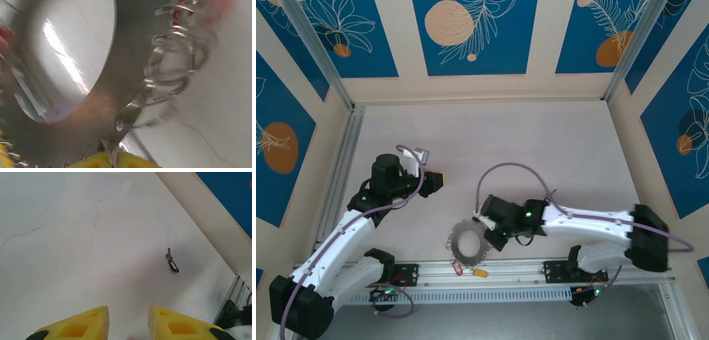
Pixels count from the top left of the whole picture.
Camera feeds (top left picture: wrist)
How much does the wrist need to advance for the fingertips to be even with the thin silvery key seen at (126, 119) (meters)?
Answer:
0.031 m
